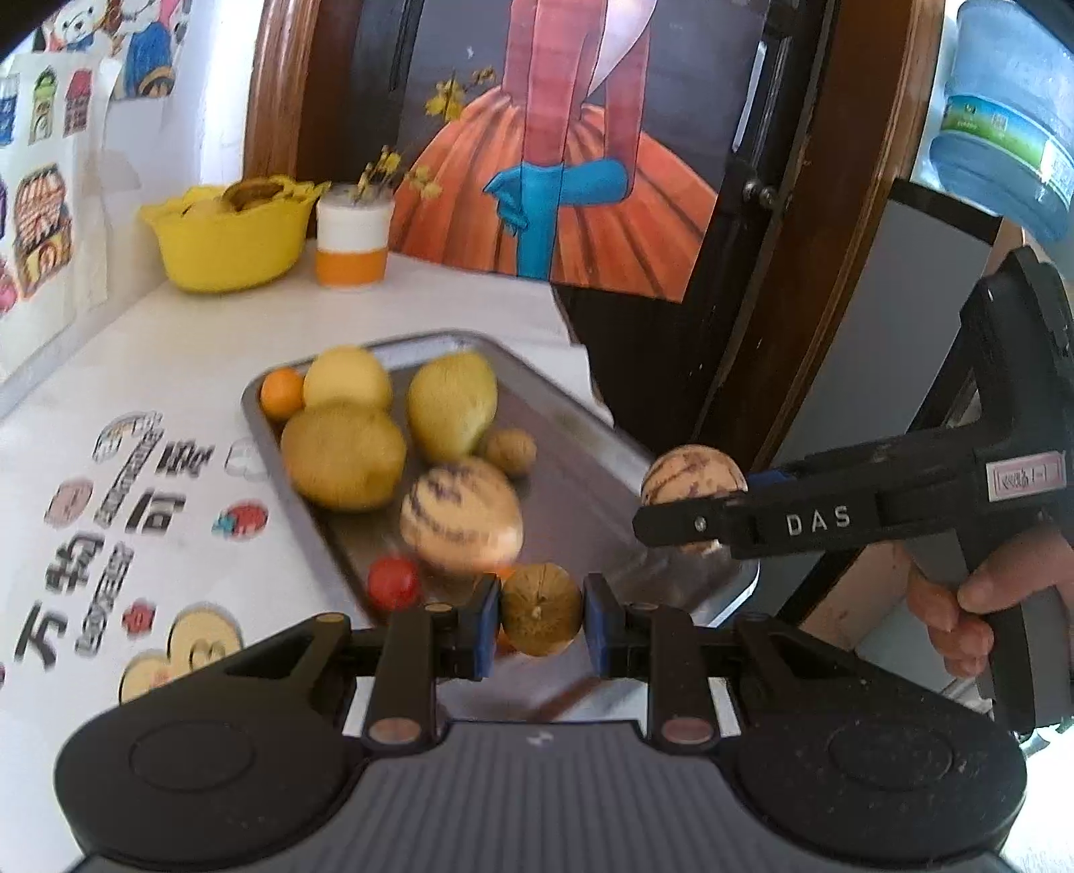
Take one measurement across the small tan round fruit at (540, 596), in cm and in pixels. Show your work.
Physical span: about 2.7 cm
Endpoints: (540, 657), (541, 563)
Span in pixels = sqrt((541 - 540)^2 + (657 - 563)^2) = 94 px
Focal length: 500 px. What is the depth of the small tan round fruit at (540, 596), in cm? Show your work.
Depth = focal length * physical span / span in pixels = 500 * 2.7 / 94 = 14.4 cm
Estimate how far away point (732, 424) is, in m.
0.998
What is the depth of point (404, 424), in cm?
30.8
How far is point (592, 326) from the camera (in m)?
0.958
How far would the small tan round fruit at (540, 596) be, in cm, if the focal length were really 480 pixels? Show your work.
Depth = focal length * physical span / span in pixels = 480 * 2.7 / 94 = 13.8 cm
